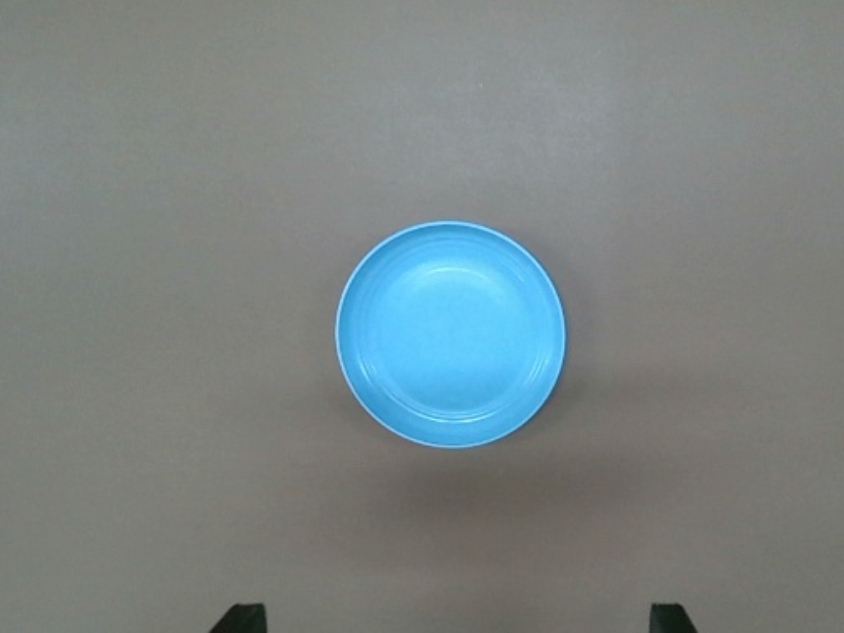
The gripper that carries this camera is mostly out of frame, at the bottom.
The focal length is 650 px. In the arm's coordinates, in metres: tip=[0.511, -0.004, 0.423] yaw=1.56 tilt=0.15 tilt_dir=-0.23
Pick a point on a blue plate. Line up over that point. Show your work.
Blue plate: pixel (449, 322)
Where the gripper would land: (504, 331)
Gap right in the image ~ -0.048 m
Gap up in the image ~ 0.008 m
Image right, in the arm's axes = (cos(yaw), sin(yaw)) = (cos(1.56), sin(1.56)) = (0.011, 1.000)
Image up, in the arm's axes = (-sin(yaw), cos(yaw)) = (-1.000, 0.011)
Move = gap right * image right + gap up * image up = -0.048 * (0.011, 1.000) + 0.008 * (-1.000, 0.011) = (-0.009, -0.048) m
Target = tip + move = (0.511, -0.004) + (-0.009, -0.048) = (0.502, -0.052) m
Length of the move = sqrt((-0.009)**2 + (-0.048)**2) = 0.049 m
Lined up to begin with (within 0.02 m)? 0.049 >= 0.02, so no
